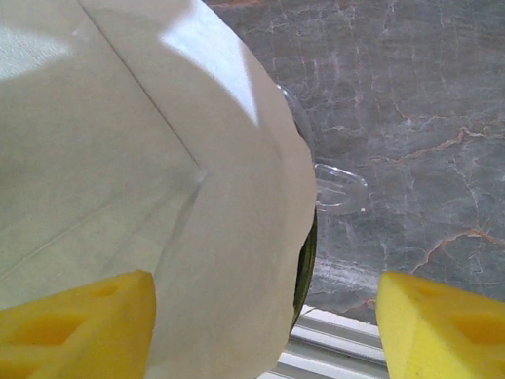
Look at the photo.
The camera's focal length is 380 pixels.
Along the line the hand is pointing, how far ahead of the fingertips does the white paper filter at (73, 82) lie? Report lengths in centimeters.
2.0 centimeters.
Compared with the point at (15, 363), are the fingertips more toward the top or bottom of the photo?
Top.
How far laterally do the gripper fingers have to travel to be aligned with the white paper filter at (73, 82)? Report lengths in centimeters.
Left by 4.6 centimeters.
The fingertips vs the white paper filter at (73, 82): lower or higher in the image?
Lower.
